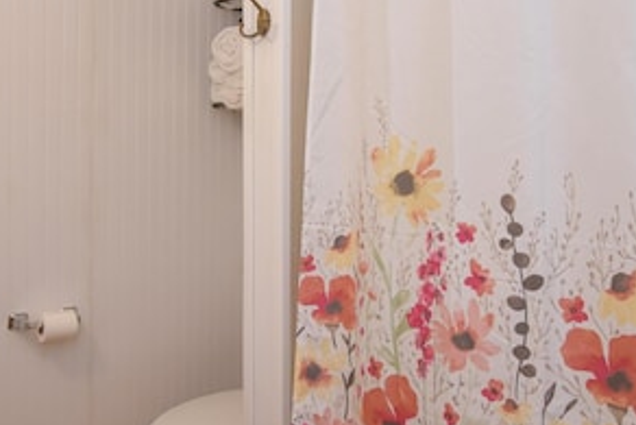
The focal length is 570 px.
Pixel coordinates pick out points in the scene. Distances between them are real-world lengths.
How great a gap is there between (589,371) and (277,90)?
0.76m

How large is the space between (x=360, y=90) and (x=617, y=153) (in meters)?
0.46

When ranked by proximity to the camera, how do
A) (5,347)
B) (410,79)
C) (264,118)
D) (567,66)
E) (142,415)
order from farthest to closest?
(142,415) → (5,347) → (264,118) → (410,79) → (567,66)

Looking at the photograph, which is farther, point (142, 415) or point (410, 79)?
point (142, 415)

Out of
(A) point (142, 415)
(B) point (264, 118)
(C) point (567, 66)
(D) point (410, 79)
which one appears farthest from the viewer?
(A) point (142, 415)

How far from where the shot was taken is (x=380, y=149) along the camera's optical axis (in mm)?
1062

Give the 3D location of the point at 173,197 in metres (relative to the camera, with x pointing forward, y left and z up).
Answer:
(2.12, 0.56, 0.06)

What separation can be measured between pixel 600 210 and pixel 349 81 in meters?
0.49

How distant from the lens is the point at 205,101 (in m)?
2.18

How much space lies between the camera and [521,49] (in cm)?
88

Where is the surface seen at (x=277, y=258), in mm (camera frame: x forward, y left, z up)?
(1232, 92, -93)

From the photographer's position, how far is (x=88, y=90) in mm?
1833

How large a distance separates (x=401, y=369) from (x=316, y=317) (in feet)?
0.62

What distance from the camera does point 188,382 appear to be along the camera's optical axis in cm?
224

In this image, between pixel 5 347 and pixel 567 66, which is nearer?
pixel 567 66

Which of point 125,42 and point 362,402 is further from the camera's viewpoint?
point 125,42

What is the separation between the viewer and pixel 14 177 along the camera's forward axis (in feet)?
5.56

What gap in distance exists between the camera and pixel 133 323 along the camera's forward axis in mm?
2046

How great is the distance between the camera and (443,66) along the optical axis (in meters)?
0.98

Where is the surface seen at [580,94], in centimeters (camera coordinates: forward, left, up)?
(84, -37, 17)

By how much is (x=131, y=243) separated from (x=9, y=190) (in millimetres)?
463

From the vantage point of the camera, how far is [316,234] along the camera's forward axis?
1145 mm

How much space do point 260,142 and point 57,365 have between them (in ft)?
3.77
